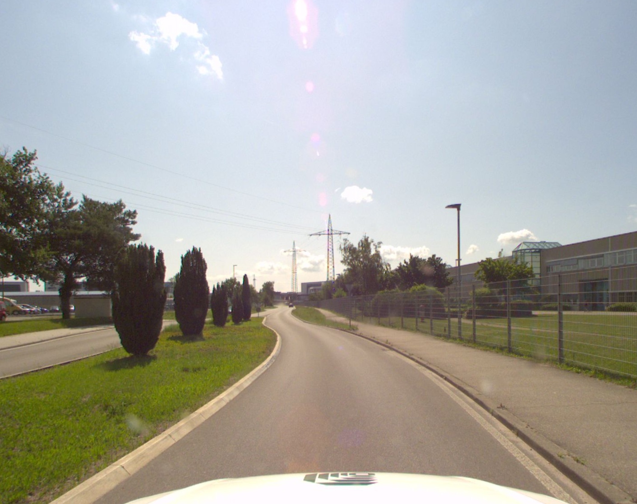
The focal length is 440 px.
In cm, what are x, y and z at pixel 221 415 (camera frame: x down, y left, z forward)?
(238, 142, 624)

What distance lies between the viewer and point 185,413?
18.9 ft

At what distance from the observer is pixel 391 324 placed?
26144 mm

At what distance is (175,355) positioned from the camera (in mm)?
12632

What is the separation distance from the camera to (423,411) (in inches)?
241

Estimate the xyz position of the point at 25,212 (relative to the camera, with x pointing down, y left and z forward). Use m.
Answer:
(-2.66, 20.86, 32.59)

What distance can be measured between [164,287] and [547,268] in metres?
72.9

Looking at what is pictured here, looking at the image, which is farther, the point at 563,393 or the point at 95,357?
the point at 95,357

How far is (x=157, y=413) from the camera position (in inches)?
232

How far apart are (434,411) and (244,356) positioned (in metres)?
7.14

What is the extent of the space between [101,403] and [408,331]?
58.2ft

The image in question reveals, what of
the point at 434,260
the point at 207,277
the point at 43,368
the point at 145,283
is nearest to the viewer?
the point at 43,368

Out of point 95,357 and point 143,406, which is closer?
point 143,406

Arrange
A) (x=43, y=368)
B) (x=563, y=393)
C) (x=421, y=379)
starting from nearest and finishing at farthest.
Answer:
(x=563, y=393)
(x=421, y=379)
(x=43, y=368)

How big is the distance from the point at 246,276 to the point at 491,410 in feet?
118

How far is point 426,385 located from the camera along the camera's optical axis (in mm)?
8226

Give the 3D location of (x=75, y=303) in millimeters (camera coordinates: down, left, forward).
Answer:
(4460, 20605, 37719)

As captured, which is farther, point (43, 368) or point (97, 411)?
point (43, 368)

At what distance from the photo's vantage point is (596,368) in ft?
26.4

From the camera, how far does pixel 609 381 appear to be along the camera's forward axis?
290 inches

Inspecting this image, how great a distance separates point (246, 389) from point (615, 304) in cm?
683

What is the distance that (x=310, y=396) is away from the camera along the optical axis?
7.27 metres

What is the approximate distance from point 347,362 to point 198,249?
10563 millimetres
